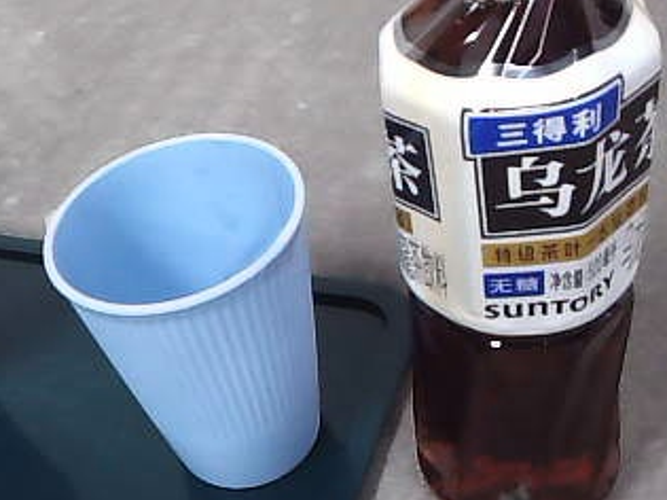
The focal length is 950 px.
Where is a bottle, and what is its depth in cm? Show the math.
Pixel: (519, 68)
Edges: (392, 188), (646, 188)
Span in pixels = 646 - 392 = 254 px
Actual span ~ 5.8 cm
Distance = focal length * actual span / span in pixels = 950 * 5.8 / 254 = 21.7 cm
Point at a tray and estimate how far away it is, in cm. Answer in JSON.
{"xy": [45, 481], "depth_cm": 36.6}
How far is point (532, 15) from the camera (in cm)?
19.8
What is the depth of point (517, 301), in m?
0.23
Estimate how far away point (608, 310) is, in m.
0.24
